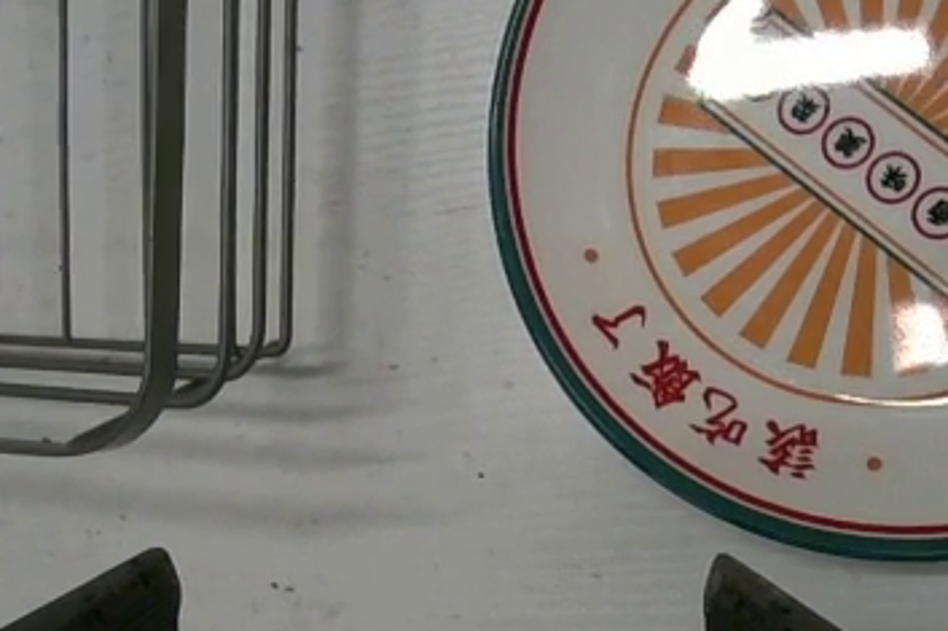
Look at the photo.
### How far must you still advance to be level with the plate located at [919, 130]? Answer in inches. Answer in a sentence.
The approach depth from the fingertips to the plate is about 5.6 inches.

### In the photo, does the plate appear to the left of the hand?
No.

